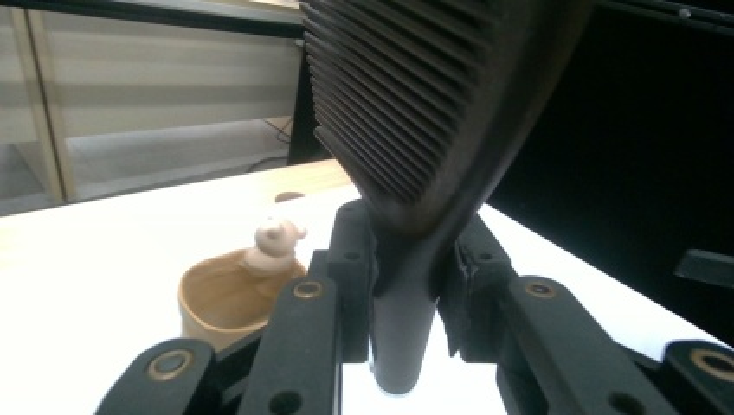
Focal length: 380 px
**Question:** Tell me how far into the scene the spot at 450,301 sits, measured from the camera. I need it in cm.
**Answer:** Approx. 8.6 centimeters.

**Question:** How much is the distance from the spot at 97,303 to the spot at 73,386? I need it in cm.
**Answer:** Approx. 6.5 centimeters.

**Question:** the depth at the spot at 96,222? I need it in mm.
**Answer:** Approx. 366 millimeters.

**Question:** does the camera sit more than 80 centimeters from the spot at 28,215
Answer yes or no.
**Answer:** No.

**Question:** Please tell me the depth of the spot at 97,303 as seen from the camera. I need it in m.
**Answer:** Approx. 0.270 meters.

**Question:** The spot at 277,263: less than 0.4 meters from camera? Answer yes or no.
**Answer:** Yes.

